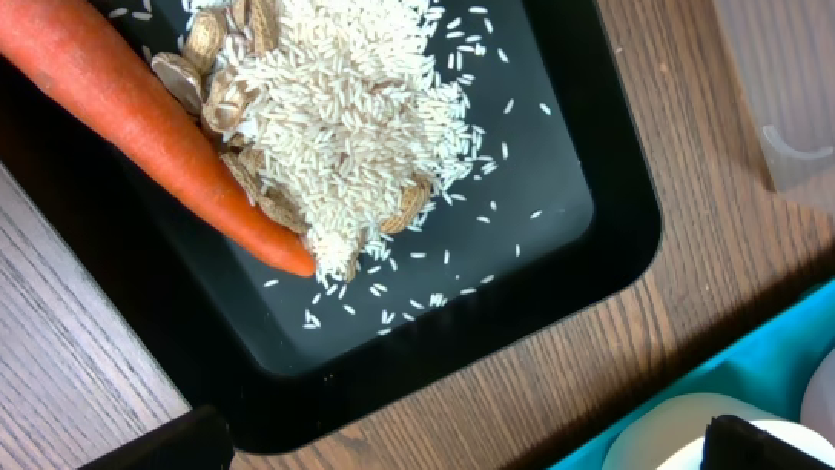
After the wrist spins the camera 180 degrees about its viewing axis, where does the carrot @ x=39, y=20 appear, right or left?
Right.
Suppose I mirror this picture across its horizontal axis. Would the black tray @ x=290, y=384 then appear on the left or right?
Left.
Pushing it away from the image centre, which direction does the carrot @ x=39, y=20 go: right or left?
Left.
